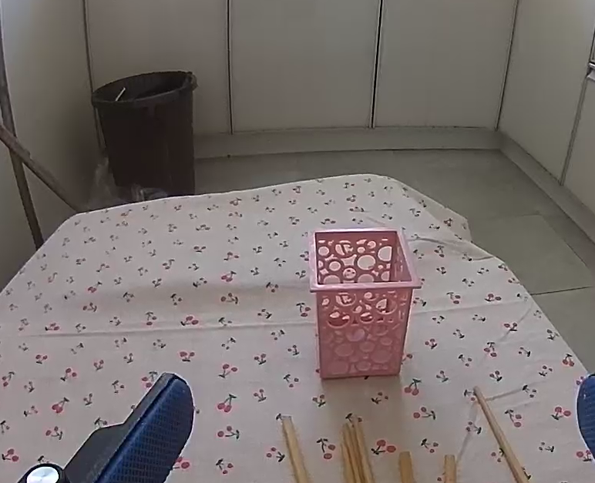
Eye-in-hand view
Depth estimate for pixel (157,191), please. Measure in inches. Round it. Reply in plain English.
The camera is separated from pixel (157,191) by 42 in.
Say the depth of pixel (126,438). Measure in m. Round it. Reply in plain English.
The z-distance from the camera to pixel (126,438) is 0.09 m.
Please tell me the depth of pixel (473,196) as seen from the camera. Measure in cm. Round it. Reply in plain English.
The depth of pixel (473,196) is 118 cm.
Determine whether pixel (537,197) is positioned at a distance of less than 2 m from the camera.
Yes
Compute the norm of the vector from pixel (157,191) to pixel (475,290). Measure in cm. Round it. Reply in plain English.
The vector from pixel (157,191) to pixel (475,290) has a length of 80 cm.
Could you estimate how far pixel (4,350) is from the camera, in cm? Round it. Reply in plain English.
The z-distance from the camera to pixel (4,350) is 41 cm.
